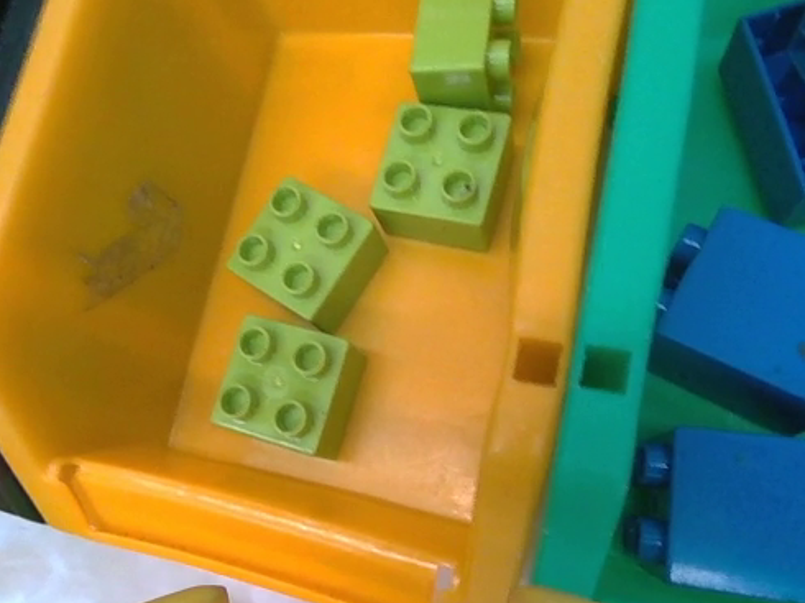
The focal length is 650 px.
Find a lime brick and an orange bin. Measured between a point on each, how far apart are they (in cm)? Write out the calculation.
Lime brick: at (293, 377), depth: about 16.9 cm
Orange bin: at (176, 92), depth: about 17.4 cm
Offset in the image plane: about 8.3 cm
Depth offset = 17.4 - 16.9 = 0.5 cm
Distance = sqrt(offset in the image plane^2 + depth offset^2) = sqrt(8.3^2 + 0.5^2) = 8.3 cm
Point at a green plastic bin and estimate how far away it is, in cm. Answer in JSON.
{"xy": [636, 232], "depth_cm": 9.6}
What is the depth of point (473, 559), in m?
0.112
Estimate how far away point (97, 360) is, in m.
0.166
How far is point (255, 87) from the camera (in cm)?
20.5
